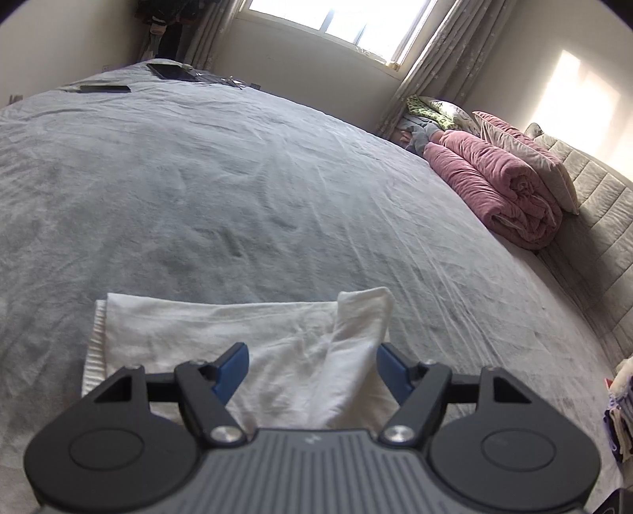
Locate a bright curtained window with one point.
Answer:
(340, 23)

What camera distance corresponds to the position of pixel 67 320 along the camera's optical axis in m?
0.160

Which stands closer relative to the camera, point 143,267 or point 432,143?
point 143,267

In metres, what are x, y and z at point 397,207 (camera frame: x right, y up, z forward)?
(0.187, 0.157, 0.622)

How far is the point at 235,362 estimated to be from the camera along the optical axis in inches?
4.71

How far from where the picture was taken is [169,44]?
1.468 m

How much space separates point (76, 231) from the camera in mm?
216

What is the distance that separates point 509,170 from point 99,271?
1205 mm

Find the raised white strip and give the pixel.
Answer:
[356, 348]

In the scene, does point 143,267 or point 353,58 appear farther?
point 353,58

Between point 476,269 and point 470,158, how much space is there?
0.780m

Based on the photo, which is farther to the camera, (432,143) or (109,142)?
(432,143)

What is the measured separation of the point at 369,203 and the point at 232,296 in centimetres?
38.8

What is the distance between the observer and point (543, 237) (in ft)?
3.377

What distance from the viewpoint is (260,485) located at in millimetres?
46

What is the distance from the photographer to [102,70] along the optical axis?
1.178 meters

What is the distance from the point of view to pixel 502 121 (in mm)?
1086

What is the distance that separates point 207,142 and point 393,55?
91.18 inches

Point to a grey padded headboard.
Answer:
[594, 221]

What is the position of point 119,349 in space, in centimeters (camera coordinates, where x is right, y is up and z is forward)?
(-11.4, -4.2, 14.6)
